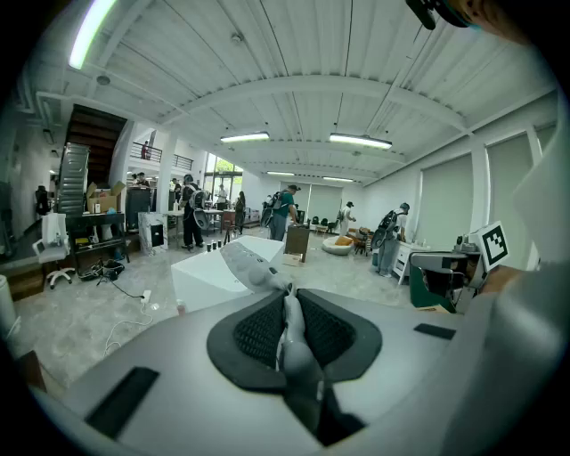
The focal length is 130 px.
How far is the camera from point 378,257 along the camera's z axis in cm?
267.9

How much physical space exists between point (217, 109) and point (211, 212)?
2.731m

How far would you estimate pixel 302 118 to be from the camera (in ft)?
7.191

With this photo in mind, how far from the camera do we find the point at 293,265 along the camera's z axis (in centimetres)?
270.8

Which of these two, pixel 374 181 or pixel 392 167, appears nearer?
pixel 392 167

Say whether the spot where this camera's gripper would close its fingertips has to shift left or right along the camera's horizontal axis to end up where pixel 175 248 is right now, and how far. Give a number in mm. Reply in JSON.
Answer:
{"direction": "left", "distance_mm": 2546}

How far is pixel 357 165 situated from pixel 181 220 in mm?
5706

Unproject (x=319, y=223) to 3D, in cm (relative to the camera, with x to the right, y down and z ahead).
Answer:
(125.3, -6.2, 527.8)

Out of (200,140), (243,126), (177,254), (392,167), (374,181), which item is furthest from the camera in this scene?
(374,181)

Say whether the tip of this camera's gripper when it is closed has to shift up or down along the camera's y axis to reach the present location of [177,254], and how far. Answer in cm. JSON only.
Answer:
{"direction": "down", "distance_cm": 55.8}

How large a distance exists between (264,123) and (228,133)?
3.646 feet

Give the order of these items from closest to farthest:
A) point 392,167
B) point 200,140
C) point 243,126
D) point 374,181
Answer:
point 243,126, point 200,140, point 392,167, point 374,181

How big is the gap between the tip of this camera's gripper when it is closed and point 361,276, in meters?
2.967

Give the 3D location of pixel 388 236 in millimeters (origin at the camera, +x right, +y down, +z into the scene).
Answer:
(2136, 252, 2457)

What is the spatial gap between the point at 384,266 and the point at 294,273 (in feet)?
6.459

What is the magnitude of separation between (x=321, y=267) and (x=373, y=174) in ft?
13.438

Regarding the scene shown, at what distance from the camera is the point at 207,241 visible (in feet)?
10.889

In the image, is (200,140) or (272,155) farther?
(272,155)

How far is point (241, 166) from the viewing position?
493.7 cm

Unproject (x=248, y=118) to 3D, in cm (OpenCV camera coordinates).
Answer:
(-81.3, -217.9, 226.0)

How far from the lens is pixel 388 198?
3702mm

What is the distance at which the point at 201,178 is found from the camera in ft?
15.922

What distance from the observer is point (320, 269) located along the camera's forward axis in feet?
8.818

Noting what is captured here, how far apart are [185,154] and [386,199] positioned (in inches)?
299.11

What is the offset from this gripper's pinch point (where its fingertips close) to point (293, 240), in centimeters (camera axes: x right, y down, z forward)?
(11.3, 30.1, 279.0)

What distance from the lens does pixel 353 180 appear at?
4.857m

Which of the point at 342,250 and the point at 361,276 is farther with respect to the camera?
the point at 342,250
